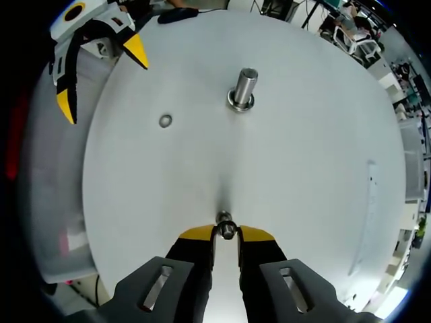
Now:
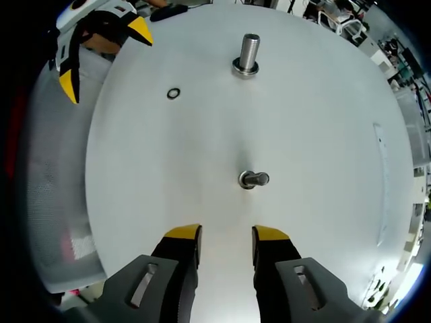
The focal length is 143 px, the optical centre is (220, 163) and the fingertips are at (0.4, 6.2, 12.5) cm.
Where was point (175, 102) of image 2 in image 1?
[166, 131]
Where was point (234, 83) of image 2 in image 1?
[227, 118]
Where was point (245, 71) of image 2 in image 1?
[239, 107]
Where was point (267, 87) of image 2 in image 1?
[261, 122]
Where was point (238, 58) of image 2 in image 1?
[233, 91]
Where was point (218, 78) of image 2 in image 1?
[212, 110]
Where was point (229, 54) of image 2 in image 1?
[228, 80]
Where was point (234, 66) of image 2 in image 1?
[228, 99]
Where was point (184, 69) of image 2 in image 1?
[179, 94]
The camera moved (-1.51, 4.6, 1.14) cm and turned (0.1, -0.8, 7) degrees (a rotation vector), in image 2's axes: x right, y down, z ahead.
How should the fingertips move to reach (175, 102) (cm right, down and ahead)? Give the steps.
Match in image 1: (166, 131)
Lens distortion: too large to triangulate
Depth by eye ≈ 16.3 cm
Right of the camera ≈ -5.6 cm
Down from the camera ≈ -7.8 cm
Offset = (right, down, depth) − fingertips = (-5.6, -7.8, 16.3) − (0.4, 6.2, 12.5) = (-6.0, -14.0, 3.8) cm
Between the fingers? no
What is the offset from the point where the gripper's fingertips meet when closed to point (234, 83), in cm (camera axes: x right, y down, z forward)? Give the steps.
Match in image 1: (227, 118)
Lens distortion: too large to triangulate
Depth by eye ≈ 16.7 cm
Right of the camera ≈ 1.8 cm
Down from the camera ≈ -10.6 cm
Offset = (right, down, depth) − fingertips = (1.8, -10.6, 16.7) − (0.4, 6.2, 12.5) = (1.4, -16.8, 4.2) cm
Between the fingers? no
